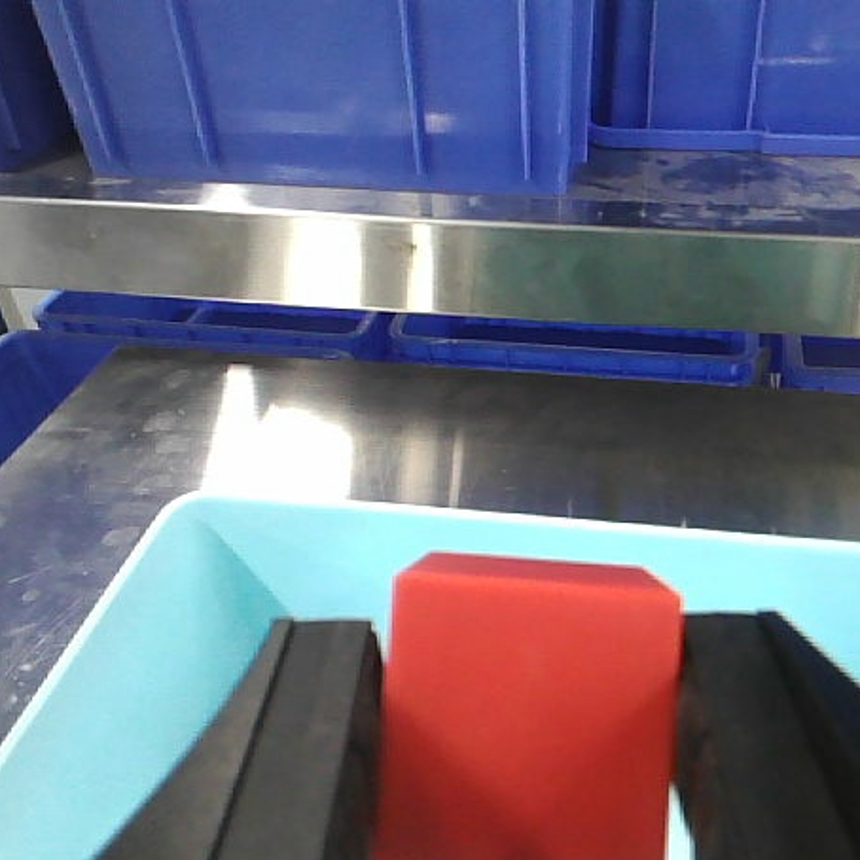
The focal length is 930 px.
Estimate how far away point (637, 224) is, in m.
0.496
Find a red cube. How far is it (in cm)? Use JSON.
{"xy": [531, 680], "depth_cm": 10.5}
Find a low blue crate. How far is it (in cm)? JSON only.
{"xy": [417, 332], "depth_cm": 112.7}
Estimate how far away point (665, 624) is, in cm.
10.5
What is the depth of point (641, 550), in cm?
31.4
